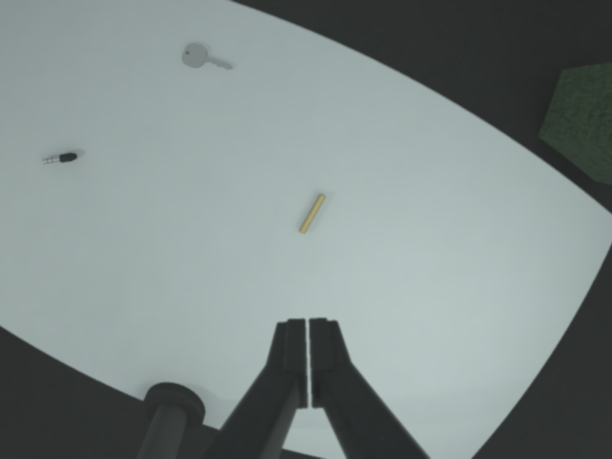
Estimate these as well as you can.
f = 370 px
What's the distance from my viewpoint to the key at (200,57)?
~13.9 inches
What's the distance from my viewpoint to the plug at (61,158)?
~14.3 inches
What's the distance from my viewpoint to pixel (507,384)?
~19.2 inches
